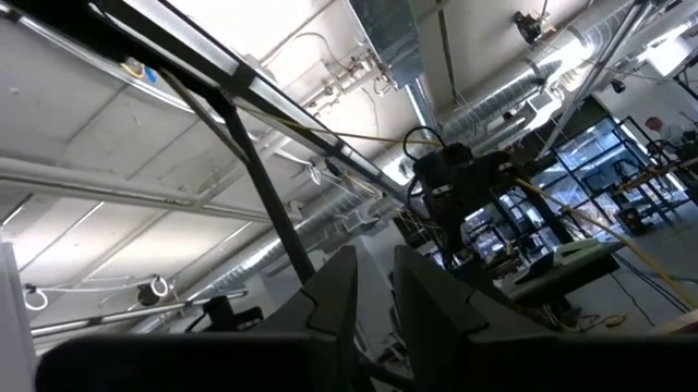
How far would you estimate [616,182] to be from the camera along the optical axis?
5.235m

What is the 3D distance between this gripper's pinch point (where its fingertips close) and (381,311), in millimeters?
5458

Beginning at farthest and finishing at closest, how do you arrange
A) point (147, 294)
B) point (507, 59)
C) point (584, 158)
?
1. point (584, 158)
2. point (147, 294)
3. point (507, 59)

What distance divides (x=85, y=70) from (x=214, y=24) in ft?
2.786

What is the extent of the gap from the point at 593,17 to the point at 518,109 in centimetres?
146.8

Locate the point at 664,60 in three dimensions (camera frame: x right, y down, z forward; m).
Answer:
(4.199, -1.832, 4.641)

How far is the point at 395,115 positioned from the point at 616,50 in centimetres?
280.5

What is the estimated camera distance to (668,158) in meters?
4.833

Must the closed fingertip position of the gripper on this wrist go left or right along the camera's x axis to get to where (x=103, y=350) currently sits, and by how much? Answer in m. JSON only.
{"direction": "left", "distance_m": 0.035}

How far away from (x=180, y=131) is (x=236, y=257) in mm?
2868

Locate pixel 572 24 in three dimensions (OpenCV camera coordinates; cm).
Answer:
(258.3, -200.5, 402.4)

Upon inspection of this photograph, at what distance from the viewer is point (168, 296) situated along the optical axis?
5.120 meters

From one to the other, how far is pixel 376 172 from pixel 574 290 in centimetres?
250.6

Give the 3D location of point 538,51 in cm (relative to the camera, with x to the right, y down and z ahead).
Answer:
(230.1, -177.3, 422.6)

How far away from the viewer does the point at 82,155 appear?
2.692 meters

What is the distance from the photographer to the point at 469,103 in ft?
15.115

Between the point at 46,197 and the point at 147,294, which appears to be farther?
the point at 147,294

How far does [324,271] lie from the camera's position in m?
0.086

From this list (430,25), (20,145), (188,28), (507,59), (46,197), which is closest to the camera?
(188,28)

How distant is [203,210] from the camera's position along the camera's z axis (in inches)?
141.97

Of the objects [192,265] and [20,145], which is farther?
[192,265]

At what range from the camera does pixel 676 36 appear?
446.4 centimetres

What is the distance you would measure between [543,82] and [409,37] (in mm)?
2739

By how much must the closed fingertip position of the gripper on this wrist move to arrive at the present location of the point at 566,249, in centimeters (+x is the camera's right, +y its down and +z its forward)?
(71.3, 15.0, 104.9)

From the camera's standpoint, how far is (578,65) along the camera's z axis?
446.1cm

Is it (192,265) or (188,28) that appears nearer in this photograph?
(188,28)

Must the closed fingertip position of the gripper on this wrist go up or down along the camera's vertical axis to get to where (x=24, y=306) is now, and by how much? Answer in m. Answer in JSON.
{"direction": "down", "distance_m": 0.793}
